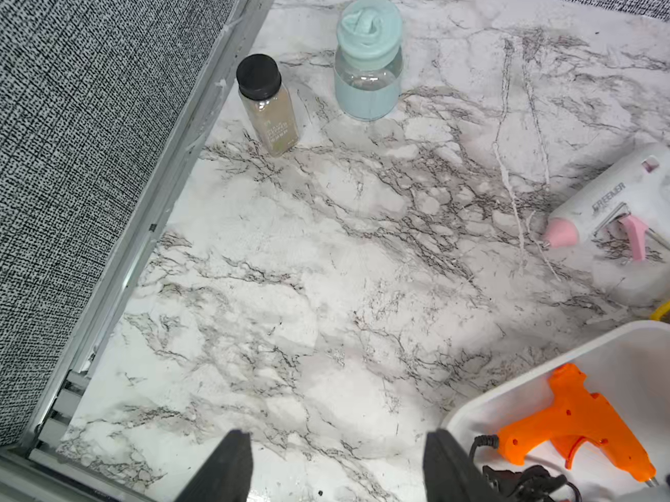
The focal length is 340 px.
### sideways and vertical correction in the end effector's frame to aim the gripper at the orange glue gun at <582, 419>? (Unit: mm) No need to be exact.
225 millimeters to the right, then 176 millimeters down

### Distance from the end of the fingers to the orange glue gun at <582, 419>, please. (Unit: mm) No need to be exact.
322 millimeters

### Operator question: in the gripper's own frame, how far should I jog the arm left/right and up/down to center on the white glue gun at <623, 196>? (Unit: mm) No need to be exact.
299 millimeters to the right, then 24 millimeters down

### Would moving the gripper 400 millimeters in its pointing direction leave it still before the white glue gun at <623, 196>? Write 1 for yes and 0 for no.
0

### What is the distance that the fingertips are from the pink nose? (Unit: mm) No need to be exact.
352 millimeters

